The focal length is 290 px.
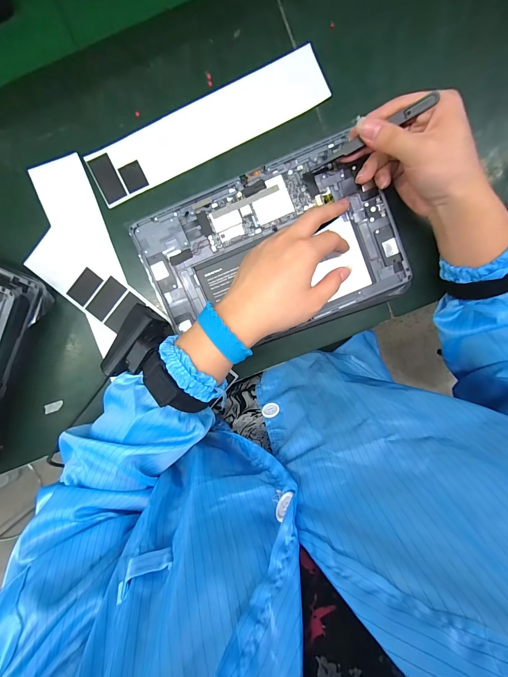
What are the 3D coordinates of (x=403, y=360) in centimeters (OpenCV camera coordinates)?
(55.9, 8.2, 109.0)

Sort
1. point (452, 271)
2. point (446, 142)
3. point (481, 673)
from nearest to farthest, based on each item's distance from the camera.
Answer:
point (481, 673)
point (446, 142)
point (452, 271)

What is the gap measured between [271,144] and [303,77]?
70mm

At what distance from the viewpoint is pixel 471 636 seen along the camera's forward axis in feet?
0.400

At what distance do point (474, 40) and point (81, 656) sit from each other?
0.603m

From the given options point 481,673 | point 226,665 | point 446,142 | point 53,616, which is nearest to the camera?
point 481,673

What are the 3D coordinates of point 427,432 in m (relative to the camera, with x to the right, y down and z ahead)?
(0.136, 0.074, 0.228)

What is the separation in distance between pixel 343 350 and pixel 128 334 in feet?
1.182

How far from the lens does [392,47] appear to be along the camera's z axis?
306mm

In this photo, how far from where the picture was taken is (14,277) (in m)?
0.308

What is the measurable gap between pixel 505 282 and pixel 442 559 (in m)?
0.254

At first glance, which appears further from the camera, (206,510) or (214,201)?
(214,201)

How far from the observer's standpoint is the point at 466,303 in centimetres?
30.3

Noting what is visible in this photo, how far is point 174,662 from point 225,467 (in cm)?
14.0

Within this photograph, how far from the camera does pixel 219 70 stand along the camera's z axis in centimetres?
31.2

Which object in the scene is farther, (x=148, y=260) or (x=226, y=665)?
(x=148, y=260)

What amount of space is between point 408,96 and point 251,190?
15.3cm

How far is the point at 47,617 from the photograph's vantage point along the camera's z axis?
0.181m

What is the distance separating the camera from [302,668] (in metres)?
0.129

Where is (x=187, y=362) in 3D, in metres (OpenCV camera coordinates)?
(-0.056, 0.020, 0.246)

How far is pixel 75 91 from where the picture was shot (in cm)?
30.7

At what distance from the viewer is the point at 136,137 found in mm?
319

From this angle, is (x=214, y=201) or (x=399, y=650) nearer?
(x=399, y=650)
